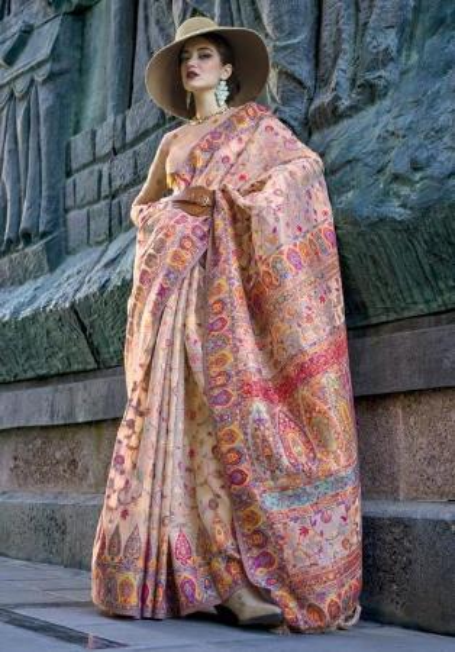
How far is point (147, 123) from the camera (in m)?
6.64
